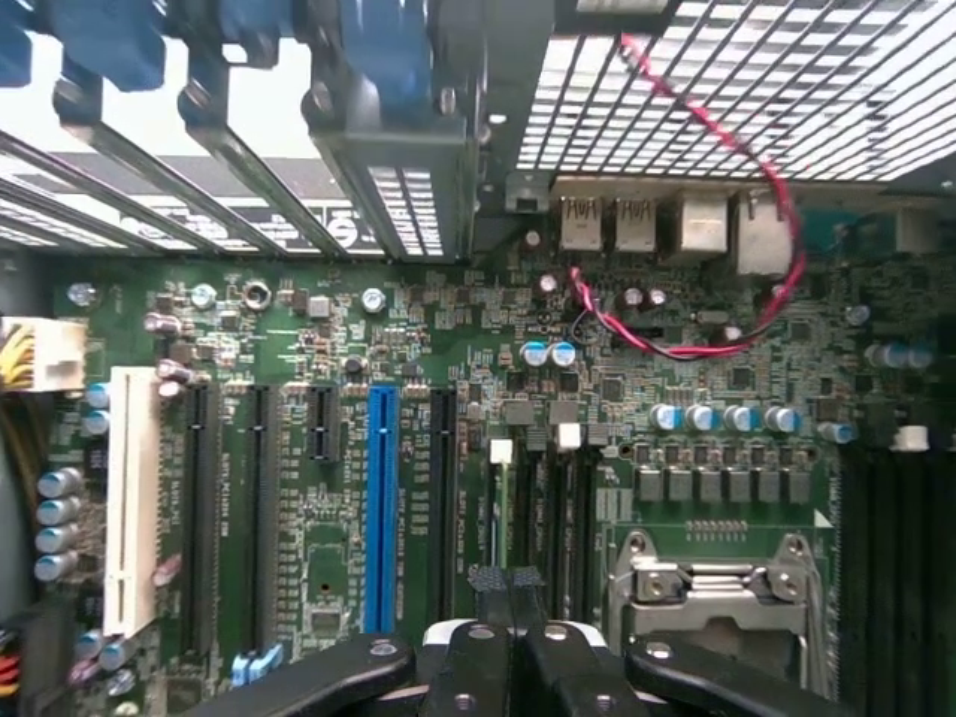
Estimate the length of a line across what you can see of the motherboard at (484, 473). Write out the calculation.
Actual size ≈ 26.2 cm
Endpoints: (82, 487), (836, 462)
Apparent size = sqrt((836 - 82)^2 + (487 - 462)^2) = 754 px
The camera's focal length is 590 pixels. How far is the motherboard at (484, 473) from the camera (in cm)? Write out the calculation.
Depth = focal length * actual size / apparent size = 590 * 26.2 / 754 = 20.5 cm
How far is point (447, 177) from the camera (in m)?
0.11
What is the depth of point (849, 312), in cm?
20.7
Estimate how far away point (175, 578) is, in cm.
19.9
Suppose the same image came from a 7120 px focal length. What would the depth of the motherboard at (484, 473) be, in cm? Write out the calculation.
Depth = focal length * actual size / apparent size = 7120 * 26.2 / 754 = 247.4 cm
